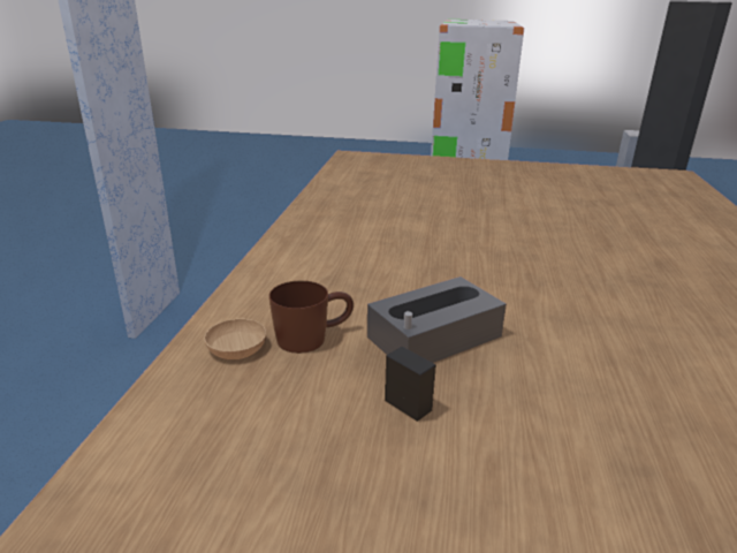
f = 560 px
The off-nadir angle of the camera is 63 deg.
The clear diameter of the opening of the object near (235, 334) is 70 millimetres.
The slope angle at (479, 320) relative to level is 90 deg.
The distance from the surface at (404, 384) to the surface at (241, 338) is 234 millimetres.
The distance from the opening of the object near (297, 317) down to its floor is 59 millimetres.
